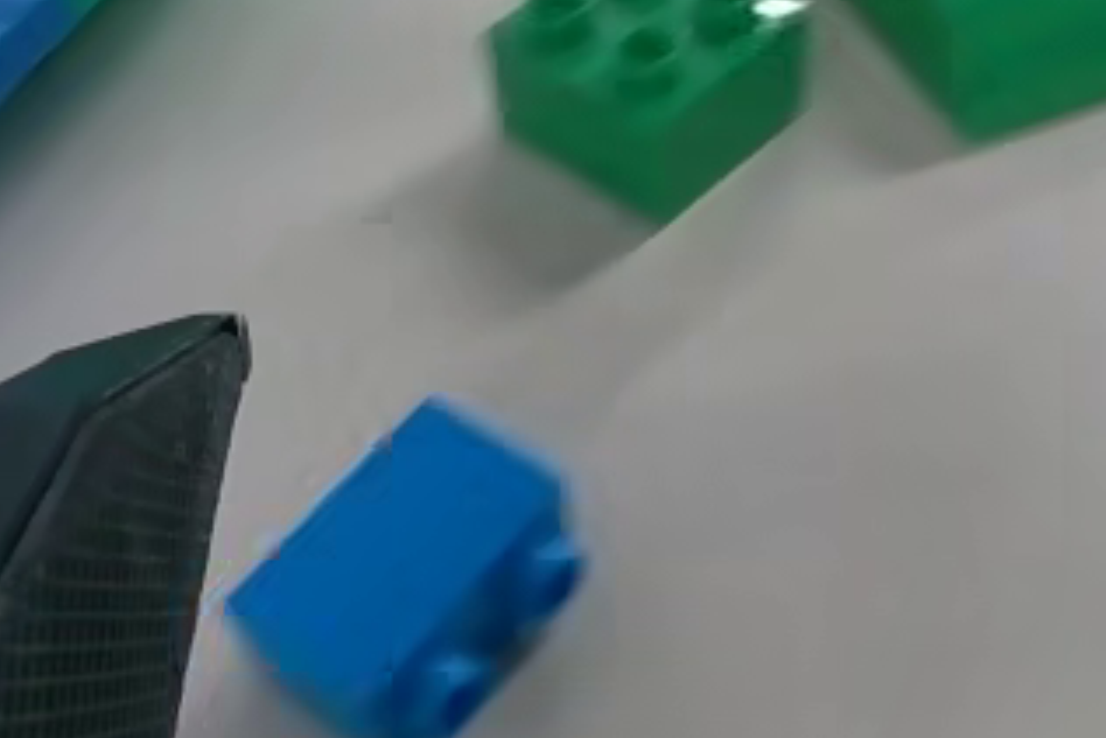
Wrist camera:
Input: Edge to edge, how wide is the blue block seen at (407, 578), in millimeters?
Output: About 33 mm, judging by the image.
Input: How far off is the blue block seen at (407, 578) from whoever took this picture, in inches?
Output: 5.3 in or so.
